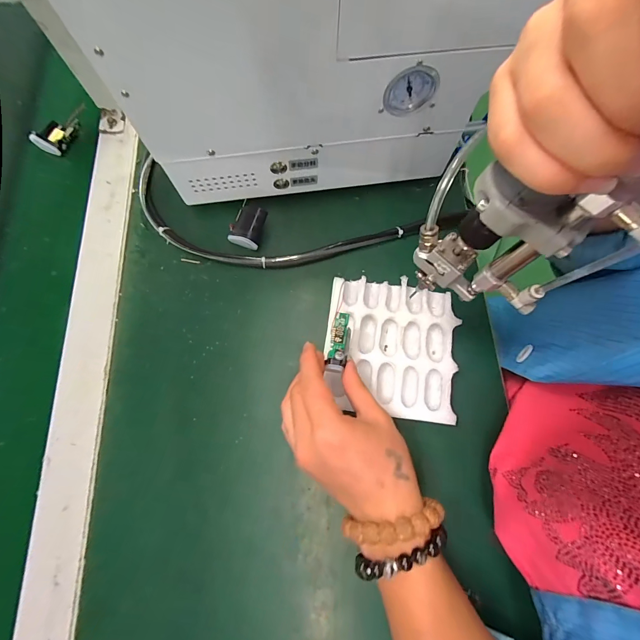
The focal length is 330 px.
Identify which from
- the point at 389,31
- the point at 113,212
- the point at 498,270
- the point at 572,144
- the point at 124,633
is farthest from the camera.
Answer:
the point at 113,212

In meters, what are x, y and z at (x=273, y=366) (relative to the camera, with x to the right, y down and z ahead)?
(-0.048, 0.048, 0.340)

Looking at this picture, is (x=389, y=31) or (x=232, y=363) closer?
(x=389, y=31)

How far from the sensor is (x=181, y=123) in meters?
0.27

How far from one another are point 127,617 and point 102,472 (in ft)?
0.40

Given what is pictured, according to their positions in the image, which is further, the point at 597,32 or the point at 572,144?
the point at 572,144

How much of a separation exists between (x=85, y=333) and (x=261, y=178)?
0.24 metres

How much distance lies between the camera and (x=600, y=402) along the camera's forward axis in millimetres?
246

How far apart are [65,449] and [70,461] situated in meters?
0.01

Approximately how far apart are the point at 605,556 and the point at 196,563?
30.8 centimetres

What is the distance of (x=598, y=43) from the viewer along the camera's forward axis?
9.2 centimetres

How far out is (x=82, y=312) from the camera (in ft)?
1.13

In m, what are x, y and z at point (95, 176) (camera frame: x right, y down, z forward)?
(-0.267, -0.171, 0.390)

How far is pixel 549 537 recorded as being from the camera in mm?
218

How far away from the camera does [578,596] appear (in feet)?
0.69

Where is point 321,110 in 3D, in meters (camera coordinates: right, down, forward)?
(0.001, -0.181, 0.280)

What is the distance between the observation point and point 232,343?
34.8 centimetres

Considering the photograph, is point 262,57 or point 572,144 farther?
point 262,57

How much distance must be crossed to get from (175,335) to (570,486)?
14.00 inches

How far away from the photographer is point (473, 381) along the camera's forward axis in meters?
0.36

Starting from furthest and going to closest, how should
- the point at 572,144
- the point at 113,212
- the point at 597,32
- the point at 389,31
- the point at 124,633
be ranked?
the point at 113,212 > the point at 124,633 > the point at 389,31 > the point at 572,144 > the point at 597,32

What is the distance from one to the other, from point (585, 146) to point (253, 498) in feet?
1.12

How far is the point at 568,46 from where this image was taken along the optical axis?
3.91 inches
